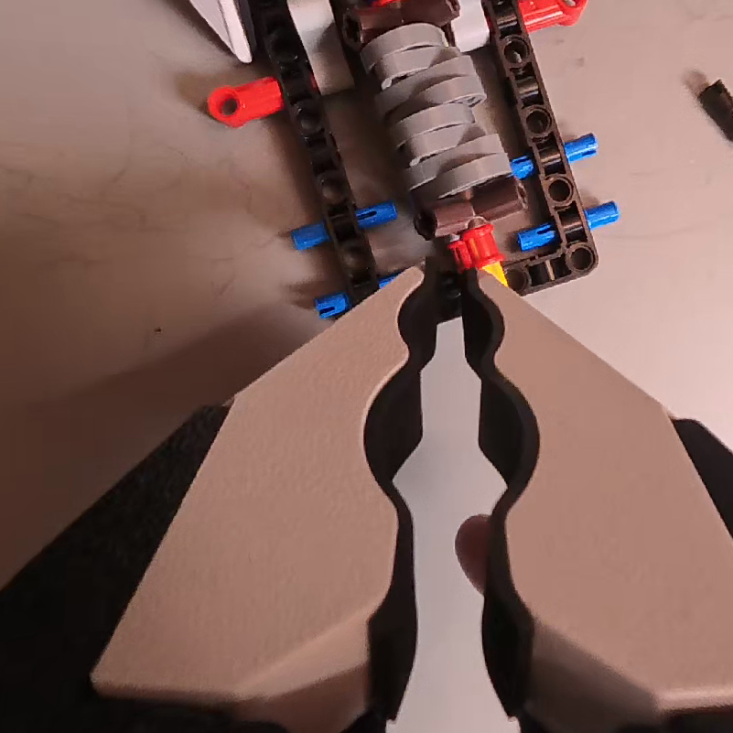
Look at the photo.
Between point x=557, y=21 and point x=603, y=728, the more distant from the lens is point x=557, y=21.
Judging by eye, point x=345, y=587 is 7.4 centimetres from the camera.
The 3D distance between point x=555, y=371 and point x=603, y=728 comes to 4.7 centimetres.
Measured from the camera, the closer of point x=555, y=371 and point x=50, y=624 is point x=50, y=624.
Point x=81, y=593 is at a depth of 7.7 centimetres.
The distance separating point x=557, y=21 and point x=81, y=593 is roughly 15.1 centimetres.
Relative to the camera, point x=112, y=242 sits at a depth of 17.8 centimetres.
Measured in 3D, the distance from point x=50, y=624 to point x=345, y=587 is 2.7 centimetres.
